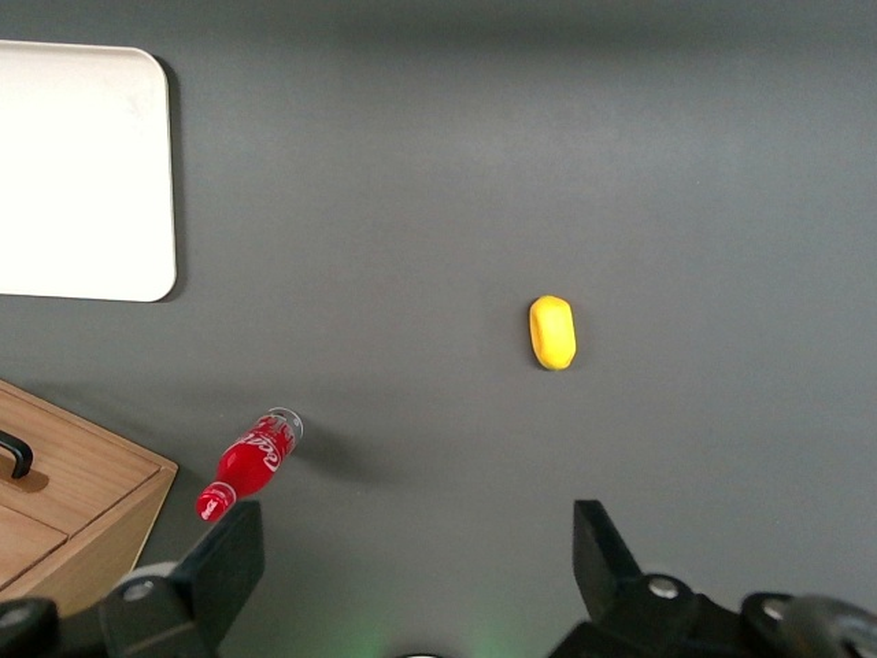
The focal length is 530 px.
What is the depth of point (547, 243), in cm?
58.5
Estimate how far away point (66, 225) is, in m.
0.59
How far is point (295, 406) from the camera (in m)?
0.63
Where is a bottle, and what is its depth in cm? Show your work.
Pixel: (251, 462)
Endpoints: (229, 447), (265, 483)
Size in pixels = sqrt((265 - 229)**2 + (483 - 447)**2) = 51 px
True size ~ 5.0 cm
Distance from the camera = focal length * true size / size in pixels = 530 * 5.0 / 51 = 52.0 cm
